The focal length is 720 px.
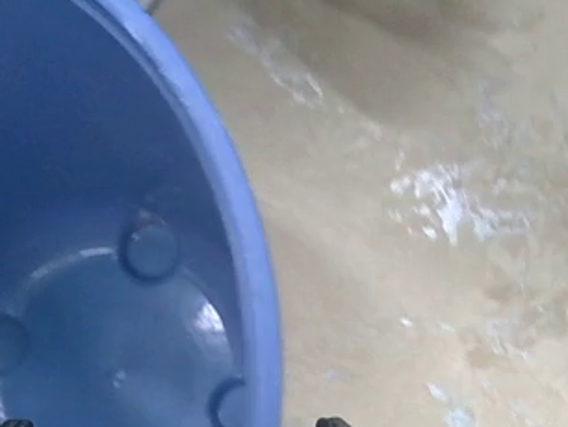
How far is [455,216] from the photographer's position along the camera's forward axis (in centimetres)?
42.3

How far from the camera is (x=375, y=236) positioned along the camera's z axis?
42.5 centimetres

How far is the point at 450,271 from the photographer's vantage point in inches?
16.39

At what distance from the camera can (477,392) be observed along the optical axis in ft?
1.311

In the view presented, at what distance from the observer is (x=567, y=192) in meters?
0.421

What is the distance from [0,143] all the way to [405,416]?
25.6cm

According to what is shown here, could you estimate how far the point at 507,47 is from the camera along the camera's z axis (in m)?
0.443

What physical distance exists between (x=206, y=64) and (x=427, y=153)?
0.145m

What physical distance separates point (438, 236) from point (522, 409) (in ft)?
0.346

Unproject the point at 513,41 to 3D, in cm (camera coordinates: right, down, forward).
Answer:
(13.0, -9.6, 44.3)

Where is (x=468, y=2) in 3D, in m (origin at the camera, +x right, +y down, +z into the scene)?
(0.106, -0.121, 0.451)

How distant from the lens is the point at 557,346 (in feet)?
1.319

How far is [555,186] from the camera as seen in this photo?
1.384ft

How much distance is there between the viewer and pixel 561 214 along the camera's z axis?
0.418 m

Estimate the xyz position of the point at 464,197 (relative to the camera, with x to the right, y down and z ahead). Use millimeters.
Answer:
(101, -8, 425)
